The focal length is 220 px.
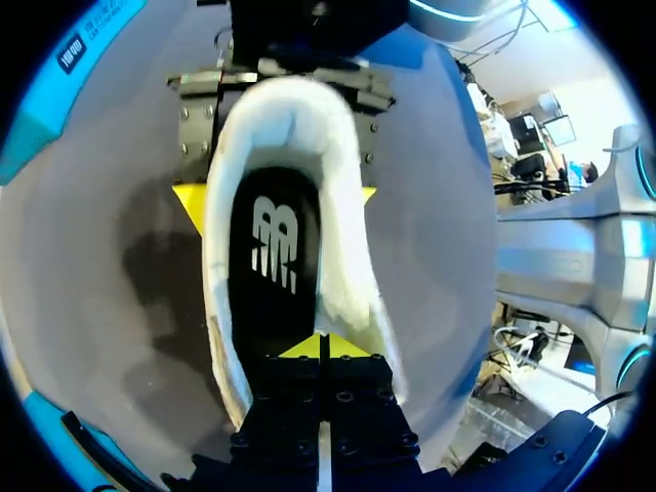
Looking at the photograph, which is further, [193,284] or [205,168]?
[193,284]

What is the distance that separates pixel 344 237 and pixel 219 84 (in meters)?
0.103

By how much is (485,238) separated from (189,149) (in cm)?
35.8

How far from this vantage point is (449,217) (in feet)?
0.760

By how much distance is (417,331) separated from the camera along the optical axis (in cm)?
22.1

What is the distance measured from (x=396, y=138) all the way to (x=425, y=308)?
19.1 centimetres

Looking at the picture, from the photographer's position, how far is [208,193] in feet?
0.242

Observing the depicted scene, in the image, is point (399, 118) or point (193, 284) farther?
point (399, 118)

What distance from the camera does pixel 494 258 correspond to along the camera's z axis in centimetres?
27.5

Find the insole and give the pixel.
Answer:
(273, 256)

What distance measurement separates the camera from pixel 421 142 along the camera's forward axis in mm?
216

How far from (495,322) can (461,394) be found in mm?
1797

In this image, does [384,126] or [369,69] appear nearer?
[369,69]

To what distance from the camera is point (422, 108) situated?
219mm

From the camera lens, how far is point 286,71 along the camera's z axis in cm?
7.7

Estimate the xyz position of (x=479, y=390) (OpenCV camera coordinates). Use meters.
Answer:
(1.729, 1.570, 1.601)

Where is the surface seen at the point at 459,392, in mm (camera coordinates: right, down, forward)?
(240, 254, 272)

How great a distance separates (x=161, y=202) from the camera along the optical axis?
13.6 cm
